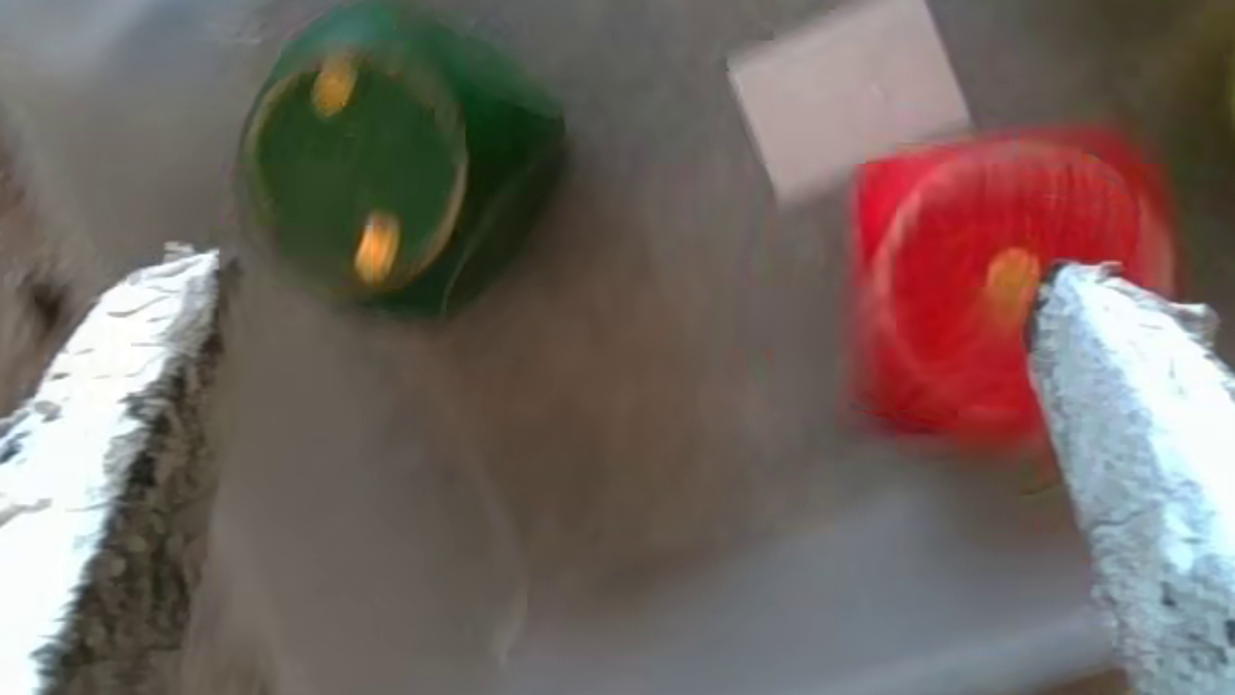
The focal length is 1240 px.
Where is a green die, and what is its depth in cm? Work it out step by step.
Location: (395, 153)
Opposite edges: (259, 92), (528, 235)
Apparent size = √((528 − 259)² + (235 − 92)²) = 305 px
Actual size ≈ 6.4 cm
Distance = focal length × actual size ÷ apparent size = 1240 × 6.4 ÷ 305 = 26.0 cm
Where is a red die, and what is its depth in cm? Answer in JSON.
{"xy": [999, 274], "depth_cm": 22.2}
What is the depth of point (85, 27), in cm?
31.5
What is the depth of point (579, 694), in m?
0.289
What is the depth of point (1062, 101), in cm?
25.4
